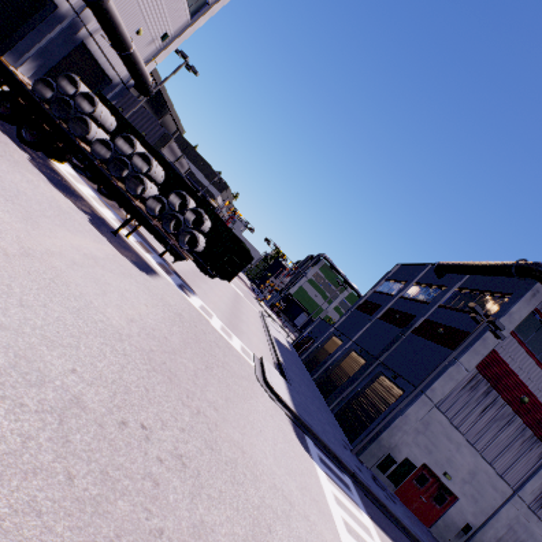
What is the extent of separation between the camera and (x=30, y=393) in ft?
17.8

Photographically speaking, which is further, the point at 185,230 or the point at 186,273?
the point at 186,273

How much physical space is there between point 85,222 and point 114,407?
9974 millimetres

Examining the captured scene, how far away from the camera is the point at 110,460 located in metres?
5.60

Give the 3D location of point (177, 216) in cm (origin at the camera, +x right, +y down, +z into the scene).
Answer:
(-381, -217, 1841)

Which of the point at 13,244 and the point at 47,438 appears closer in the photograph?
the point at 47,438

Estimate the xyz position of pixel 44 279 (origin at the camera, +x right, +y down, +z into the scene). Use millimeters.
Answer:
(-4242, 198, 8521)

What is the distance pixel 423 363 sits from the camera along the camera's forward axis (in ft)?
84.2

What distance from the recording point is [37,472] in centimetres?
447

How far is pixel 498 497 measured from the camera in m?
23.2

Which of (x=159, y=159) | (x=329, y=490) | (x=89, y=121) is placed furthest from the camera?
(x=159, y=159)

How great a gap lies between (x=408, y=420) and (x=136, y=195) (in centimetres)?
1741

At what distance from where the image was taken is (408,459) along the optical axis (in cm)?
2264

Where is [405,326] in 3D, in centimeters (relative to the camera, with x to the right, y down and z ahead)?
(1021, 426, 3227)

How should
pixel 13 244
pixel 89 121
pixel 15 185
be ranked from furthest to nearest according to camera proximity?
pixel 89 121 > pixel 15 185 > pixel 13 244

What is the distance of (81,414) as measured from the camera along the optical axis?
5.93 meters

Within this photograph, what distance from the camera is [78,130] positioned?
1786 centimetres

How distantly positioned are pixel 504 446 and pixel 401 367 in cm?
715

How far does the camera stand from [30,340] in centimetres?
641

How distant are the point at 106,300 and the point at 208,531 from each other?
20.0 feet

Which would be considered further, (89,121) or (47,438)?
(89,121)

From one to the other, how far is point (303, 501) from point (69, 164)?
1917 centimetres

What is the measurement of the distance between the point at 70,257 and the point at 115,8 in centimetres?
1561
